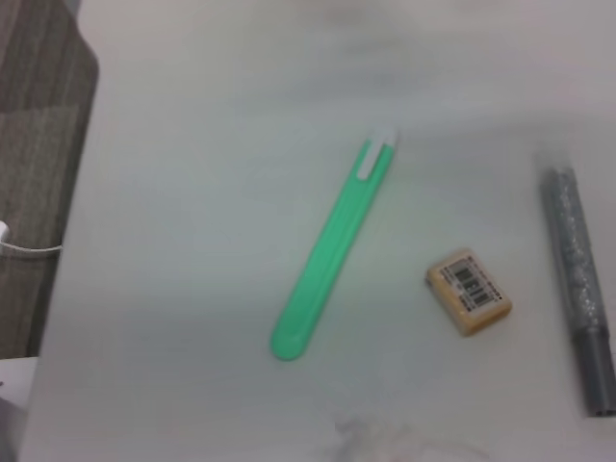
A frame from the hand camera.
<question>What width must the gripper clear to close on the knife near [332, 255]? Measure in inches.</question>
<answer>approximately 0.6 inches</answer>
<question>Could you work out the distance between the knife near [332, 255] and the wad near [386, 439]? Measure in inches.</question>
<answer>approximately 3.2 inches</answer>
<question>Can you tell me whether the wad near [386, 439] or the knife near [332, 255] is closer to the camera?</question>
<answer>the wad</answer>
